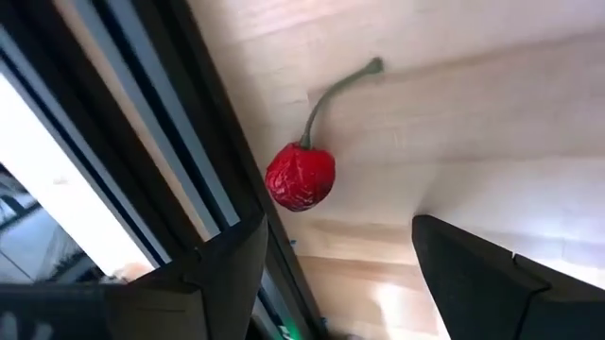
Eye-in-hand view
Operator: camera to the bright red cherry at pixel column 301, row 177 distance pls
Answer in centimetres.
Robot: 9.7
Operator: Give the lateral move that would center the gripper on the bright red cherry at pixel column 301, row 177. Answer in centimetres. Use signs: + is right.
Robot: -1.1
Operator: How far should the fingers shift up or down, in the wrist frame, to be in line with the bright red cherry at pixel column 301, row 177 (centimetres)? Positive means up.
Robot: +2.1
